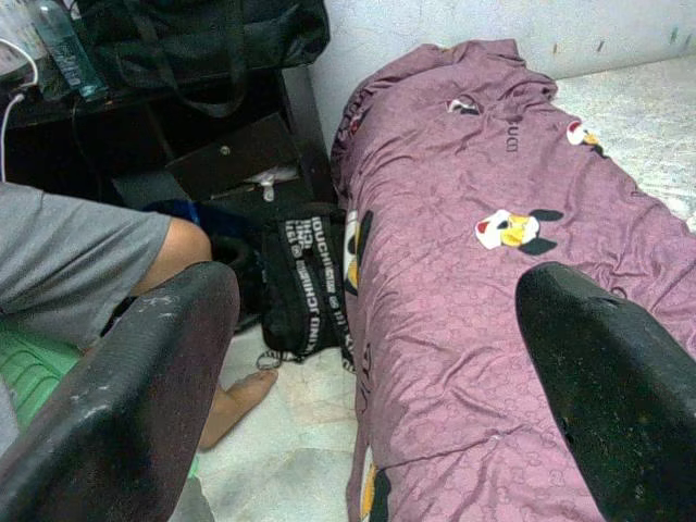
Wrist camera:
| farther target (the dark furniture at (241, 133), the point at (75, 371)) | the dark furniture at (241, 133) |
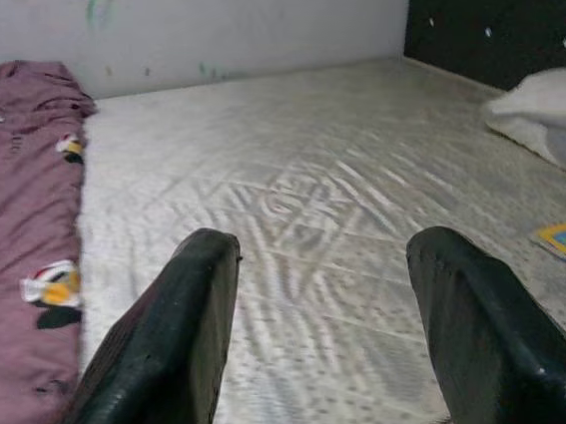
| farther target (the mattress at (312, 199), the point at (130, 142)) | the point at (130, 142) |
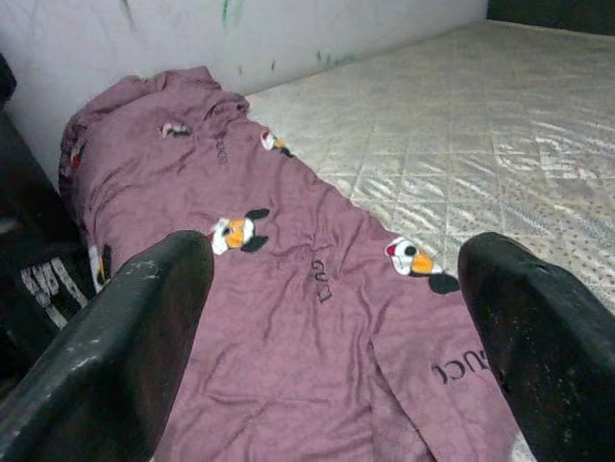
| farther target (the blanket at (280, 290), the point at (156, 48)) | the point at (156, 48) |
